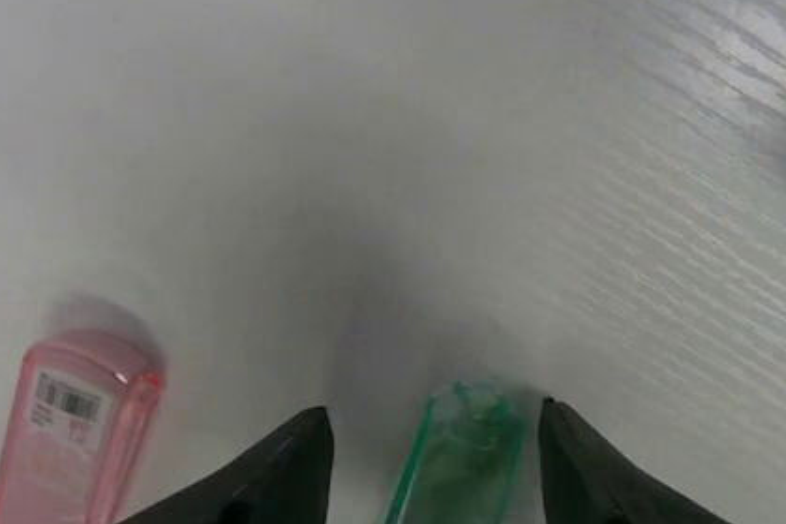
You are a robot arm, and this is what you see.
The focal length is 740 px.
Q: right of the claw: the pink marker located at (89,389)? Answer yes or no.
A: No
